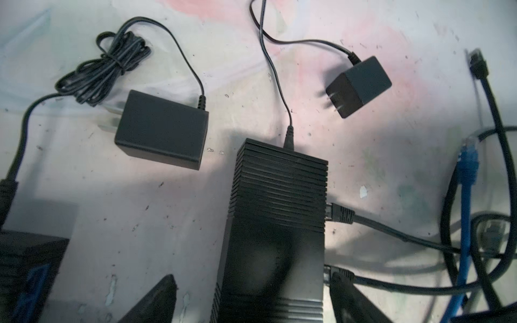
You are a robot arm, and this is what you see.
[request] How far left/right must the TCP travel to sit in line with the small adapter at 358,85 (millimetres)?
[reply] That's 99 millimeters right.
[request] What's the spacing between the jaw tips and the black ribbed switch box at 270,274 (millimetres)?
[reply] Around 22 millimeters, I'd say.
[request] What's the approach distance from the fingertips to the small adapter at 358,85 (millimetres)?
[reply] Approx. 119 millimeters.
[request] Need the vertical delta between the gripper's pointing axis and the small adapter at 358,85 in end-effector coordinates. Use millimetres.
[reply] 83 millimeters up.
